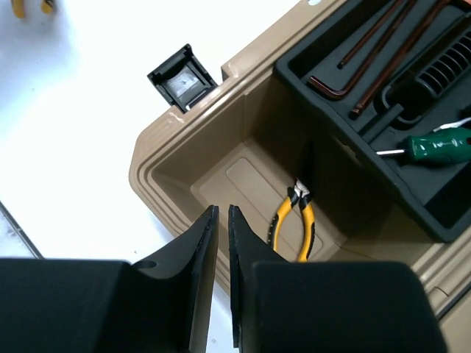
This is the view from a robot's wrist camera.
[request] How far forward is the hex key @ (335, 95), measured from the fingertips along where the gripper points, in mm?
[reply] about 161 mm
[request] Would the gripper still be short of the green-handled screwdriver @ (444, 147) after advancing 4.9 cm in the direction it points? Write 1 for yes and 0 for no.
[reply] 1
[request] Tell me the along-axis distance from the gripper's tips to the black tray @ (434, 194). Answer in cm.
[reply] about 8.1 cm
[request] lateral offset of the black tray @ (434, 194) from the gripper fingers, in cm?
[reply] 19.5 cm right
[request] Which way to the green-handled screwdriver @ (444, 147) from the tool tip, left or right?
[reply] right
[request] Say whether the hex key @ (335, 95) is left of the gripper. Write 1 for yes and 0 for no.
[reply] 0
